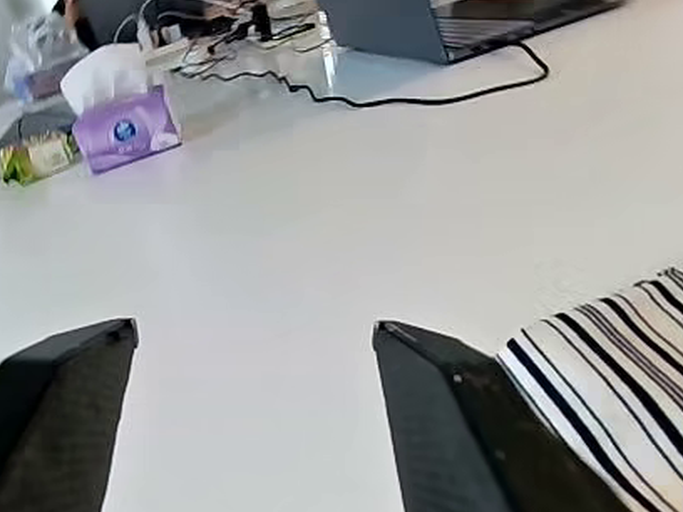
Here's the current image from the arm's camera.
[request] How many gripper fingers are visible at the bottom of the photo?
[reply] Two gripper fingers.
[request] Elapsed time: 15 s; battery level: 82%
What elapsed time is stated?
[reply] 15 s
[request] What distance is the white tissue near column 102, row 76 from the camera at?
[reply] Roughly 603mm.
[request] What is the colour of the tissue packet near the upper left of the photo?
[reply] The tissue packet is purple.
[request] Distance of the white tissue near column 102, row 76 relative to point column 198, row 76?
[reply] Roughly 353mm.
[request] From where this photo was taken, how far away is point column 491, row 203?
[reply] Roughly 310mm.
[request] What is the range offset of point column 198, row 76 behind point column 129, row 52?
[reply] Roughly 329mm.
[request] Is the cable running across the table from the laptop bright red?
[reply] No, the cable is black.
